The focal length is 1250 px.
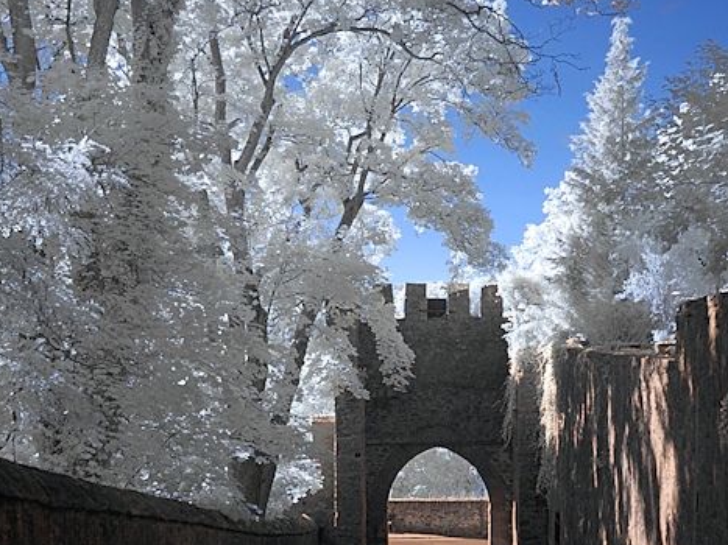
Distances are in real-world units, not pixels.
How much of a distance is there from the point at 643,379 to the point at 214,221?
5074mm

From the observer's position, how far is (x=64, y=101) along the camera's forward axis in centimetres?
1183

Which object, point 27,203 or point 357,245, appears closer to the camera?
point 27,203

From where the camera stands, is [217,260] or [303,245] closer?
[217,260]

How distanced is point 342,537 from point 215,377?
46.2 feet

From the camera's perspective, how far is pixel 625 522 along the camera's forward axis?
13.9 meters

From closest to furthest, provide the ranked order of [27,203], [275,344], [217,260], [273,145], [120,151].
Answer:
[27,203] < [120,151] < [217,260] < [275,344] < [273,145]

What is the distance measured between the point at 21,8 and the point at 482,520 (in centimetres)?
2859

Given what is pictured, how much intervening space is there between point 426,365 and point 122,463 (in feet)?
55.3

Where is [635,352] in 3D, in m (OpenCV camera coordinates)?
(3.20, 0.95, 14.54)

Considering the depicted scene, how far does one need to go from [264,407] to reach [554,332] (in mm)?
15338

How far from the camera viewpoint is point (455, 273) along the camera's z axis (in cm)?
3042

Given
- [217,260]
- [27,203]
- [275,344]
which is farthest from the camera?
[275,344]

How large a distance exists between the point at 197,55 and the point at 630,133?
50.6 ft

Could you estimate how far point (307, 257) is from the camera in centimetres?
2061

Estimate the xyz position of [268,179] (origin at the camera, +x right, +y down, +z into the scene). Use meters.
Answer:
(-1.96, -1.91, 26.00)

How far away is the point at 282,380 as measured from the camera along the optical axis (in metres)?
20.7

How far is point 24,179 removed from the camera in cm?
989

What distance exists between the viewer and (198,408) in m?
13.7

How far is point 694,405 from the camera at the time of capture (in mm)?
10022

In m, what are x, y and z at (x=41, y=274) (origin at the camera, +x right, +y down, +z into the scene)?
(-2.51, 0.02, 9.84)

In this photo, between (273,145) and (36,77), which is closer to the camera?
(36,77)

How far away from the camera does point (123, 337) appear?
12.3 meters
